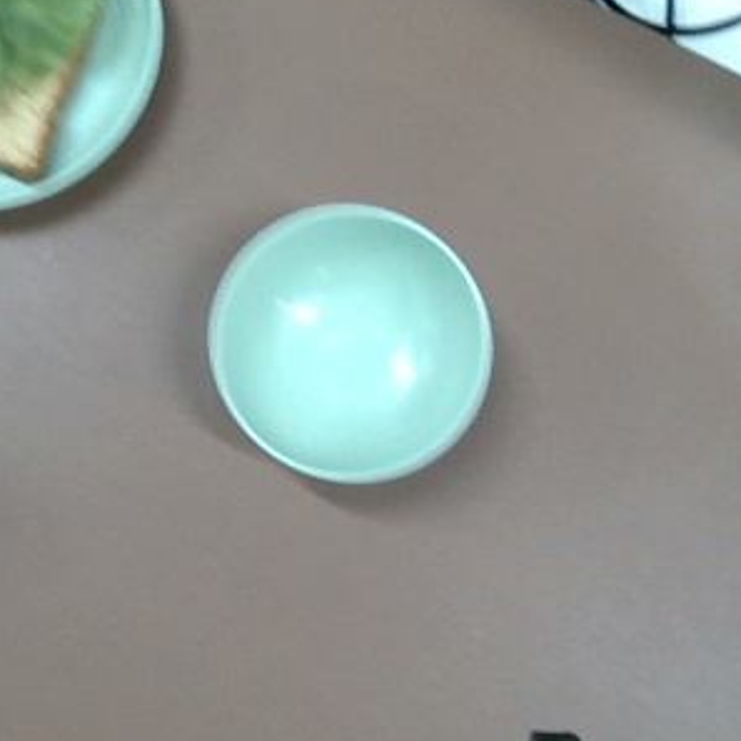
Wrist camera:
### Planning a pinch grasp: is the pale green bowl narrower than the 0.3 meters finger gap?
A. Yes
B. No
A

### Say the depth of the pale green bowl.
A. 0.514 meters
B. 0.236 meters
A

